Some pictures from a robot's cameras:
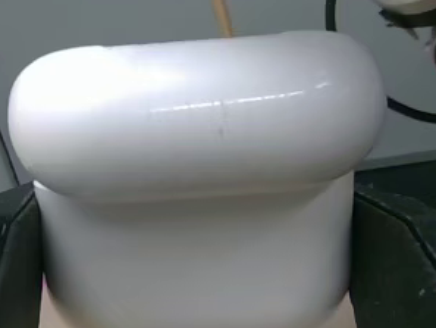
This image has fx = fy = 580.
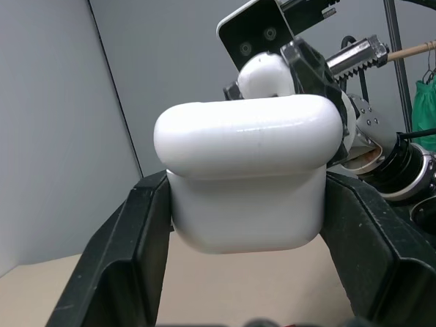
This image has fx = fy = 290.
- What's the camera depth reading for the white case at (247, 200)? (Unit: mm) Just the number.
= 86
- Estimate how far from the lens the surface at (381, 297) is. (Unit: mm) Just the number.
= 61
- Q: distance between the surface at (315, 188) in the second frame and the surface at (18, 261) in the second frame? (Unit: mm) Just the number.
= 926
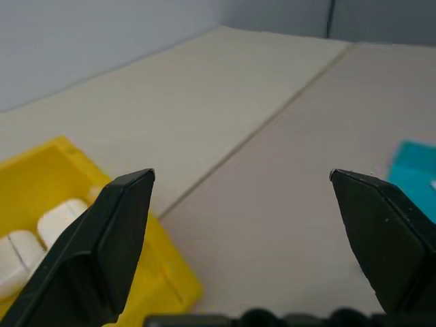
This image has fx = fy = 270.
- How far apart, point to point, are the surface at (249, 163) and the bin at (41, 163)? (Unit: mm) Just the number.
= 197
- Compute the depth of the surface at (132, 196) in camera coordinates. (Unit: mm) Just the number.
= 79
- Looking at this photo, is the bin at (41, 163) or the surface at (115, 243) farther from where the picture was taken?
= bin at (41, 163)
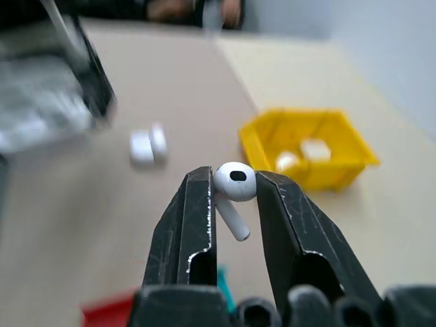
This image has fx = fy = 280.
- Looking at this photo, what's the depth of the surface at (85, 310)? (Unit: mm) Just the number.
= 240
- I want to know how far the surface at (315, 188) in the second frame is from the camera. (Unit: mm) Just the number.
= 84
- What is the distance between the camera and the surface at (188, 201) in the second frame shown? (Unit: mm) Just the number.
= 88
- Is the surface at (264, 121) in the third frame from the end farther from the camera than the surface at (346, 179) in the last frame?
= No.
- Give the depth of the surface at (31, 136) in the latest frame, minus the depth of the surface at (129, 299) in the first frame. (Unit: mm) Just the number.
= 46
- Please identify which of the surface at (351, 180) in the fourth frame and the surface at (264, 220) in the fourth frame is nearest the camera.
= surface at (264, 220) in the fourth frame
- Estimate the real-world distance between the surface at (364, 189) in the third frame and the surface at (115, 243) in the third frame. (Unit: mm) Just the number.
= 73
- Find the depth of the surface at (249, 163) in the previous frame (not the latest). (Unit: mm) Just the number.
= 298
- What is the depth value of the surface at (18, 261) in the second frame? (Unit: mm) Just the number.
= 768
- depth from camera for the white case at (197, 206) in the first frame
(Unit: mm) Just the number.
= 84
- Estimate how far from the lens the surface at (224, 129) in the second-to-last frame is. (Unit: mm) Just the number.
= 356
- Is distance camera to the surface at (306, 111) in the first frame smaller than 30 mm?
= No.
